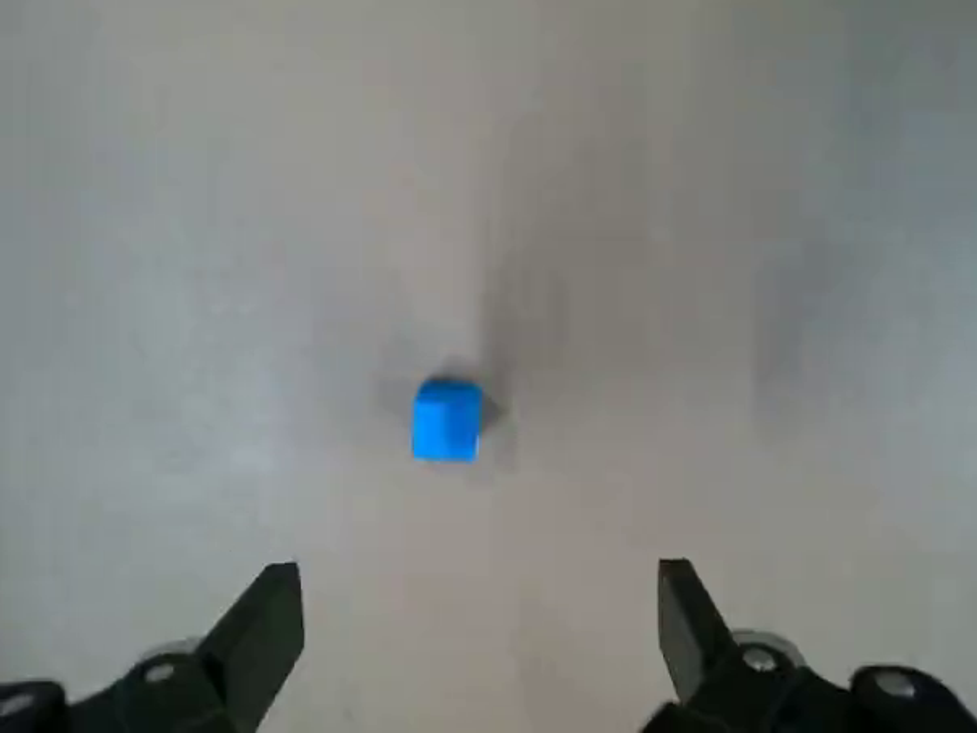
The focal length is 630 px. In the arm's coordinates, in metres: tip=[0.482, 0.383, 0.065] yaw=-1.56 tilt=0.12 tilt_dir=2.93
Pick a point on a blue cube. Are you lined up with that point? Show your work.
Blue cube: at (447, 405)
Where the gripper would land: (500, 463)
Error right in the image ≈ -0.015 m
Error up in the image ≈ 0.027 m
Image right, in the arm's axes = (cos(yaw), sin(yaw)) = (cos(-1.56), sin(-1.56)) = (0.011, -1.000)
Image up, in the arm's axes = (-sin(yaw), cos(yaw)) = (1.000, 0.011)
Move = error right × image right + error up × image up = -0.015 × (0.011, -1.000) + 0.027 × (1.000, 0.011) = (0.027, 0.015) m
New position = tip + move = (0.482, 0.383) + (0.027, 0.015) = (0.509, 0.398) m
Distance to move = √(0.027² + 0.015²) = 0.031 m
Lined up (within 0.02 m)? 0.031 ≥ 0.02, so no
